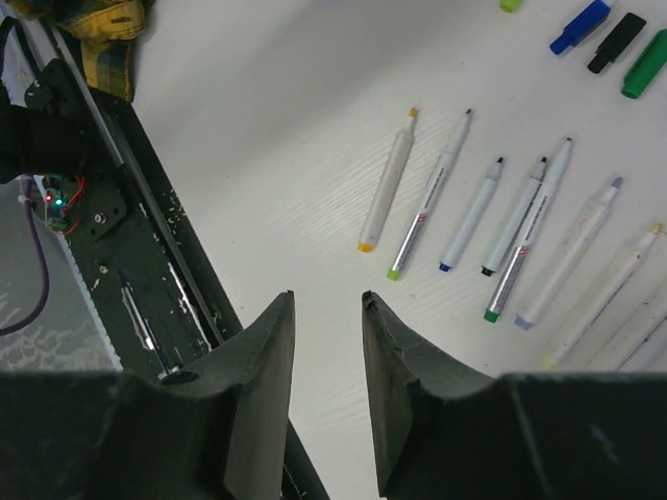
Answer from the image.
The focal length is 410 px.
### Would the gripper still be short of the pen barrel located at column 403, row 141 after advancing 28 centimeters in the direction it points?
No

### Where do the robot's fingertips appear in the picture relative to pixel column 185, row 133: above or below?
The robot's fingertips appear below pixel column 185, row 133 in the picture.

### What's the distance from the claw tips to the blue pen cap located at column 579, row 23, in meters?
Around 0.241 meters, I'd say.

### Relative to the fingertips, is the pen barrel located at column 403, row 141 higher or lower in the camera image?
The pen barrel located at column 403, row 141 is higher in the camera image.

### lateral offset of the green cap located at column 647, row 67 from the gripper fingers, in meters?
For the green cap located at column 647, row 67: 0.188 meters right.

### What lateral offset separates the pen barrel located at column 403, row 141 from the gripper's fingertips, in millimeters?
It's 54 millimeters right.

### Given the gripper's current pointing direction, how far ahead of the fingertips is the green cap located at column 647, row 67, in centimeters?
Looks like 15.2 centimeters.

